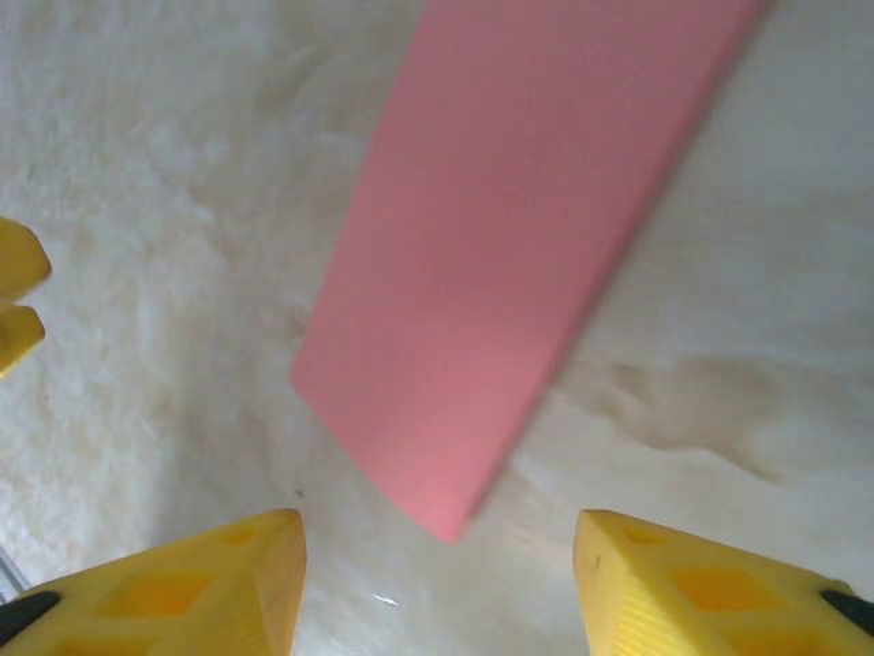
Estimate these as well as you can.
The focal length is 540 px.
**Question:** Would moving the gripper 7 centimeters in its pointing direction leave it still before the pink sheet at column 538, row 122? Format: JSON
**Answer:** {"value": true}

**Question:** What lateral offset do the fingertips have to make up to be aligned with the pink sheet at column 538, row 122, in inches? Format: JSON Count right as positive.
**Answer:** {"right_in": 1.1}

